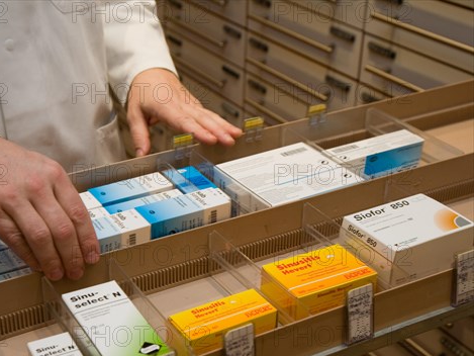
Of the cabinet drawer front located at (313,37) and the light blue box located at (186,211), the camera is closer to the light blue box.
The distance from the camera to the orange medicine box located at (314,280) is 102.5 cm.
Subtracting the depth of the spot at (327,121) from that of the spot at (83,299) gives -29.3 cm.
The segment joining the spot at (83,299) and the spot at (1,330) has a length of 8.3 cm.
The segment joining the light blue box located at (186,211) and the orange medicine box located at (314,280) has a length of 15.8 cm.
